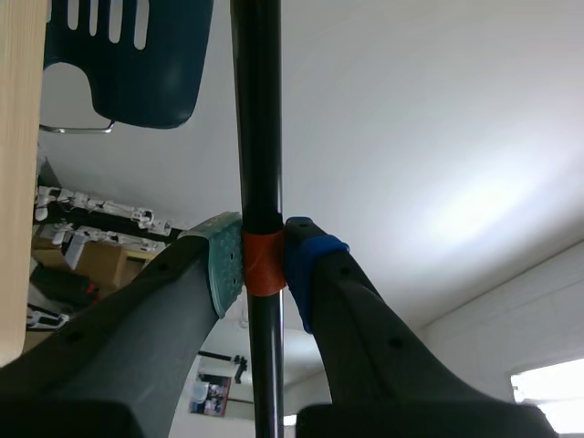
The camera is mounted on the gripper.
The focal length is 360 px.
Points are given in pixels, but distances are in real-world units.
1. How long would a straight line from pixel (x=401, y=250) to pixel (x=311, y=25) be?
1.25 meters
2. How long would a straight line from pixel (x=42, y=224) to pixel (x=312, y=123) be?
1.45 meters
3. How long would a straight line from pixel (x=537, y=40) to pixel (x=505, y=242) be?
1.00 meters
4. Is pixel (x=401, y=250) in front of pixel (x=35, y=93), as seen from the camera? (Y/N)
N
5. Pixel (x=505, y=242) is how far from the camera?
1.68 meters
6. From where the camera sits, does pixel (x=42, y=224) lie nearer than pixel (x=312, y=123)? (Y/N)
N
